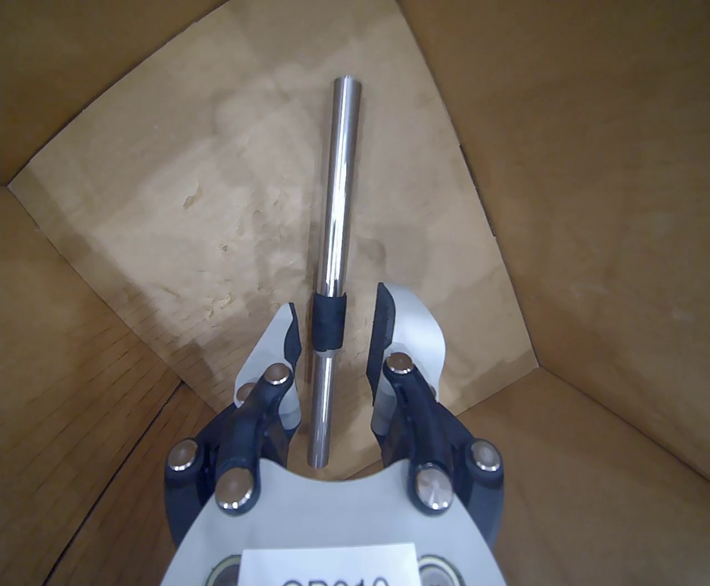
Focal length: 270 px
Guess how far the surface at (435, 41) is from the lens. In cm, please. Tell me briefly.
The surface at (435, 41) has a depth from the camera of 11.6 cm.
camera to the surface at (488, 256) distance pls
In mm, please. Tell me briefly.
The distance between the lens and the surface at (488, 256) is 175 mm.
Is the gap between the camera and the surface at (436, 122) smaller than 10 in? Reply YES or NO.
YES
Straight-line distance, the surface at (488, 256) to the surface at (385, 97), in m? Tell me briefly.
Straight-line distance, the surface at (488, 256) to the surface at (385, 97): 0.116 m.
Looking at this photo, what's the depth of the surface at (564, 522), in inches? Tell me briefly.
Along the camera's viewing axis, the surface at (564, 522) is 5.2 in out.
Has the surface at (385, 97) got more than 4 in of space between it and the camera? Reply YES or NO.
YES
